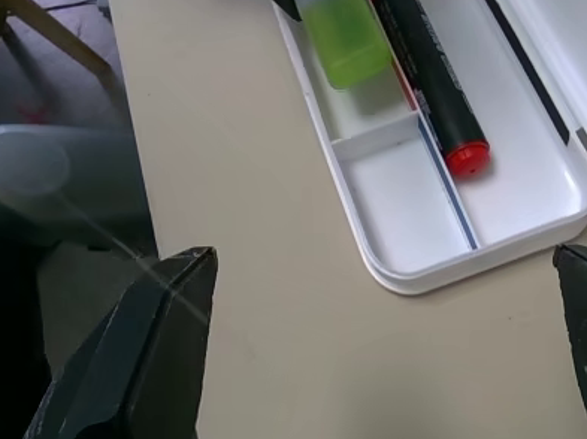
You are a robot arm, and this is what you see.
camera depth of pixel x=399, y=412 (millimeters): 193
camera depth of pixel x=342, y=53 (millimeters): 217
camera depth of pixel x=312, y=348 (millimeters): 208
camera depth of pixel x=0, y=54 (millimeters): 1325
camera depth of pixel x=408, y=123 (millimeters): 226
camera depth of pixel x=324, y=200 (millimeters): 230
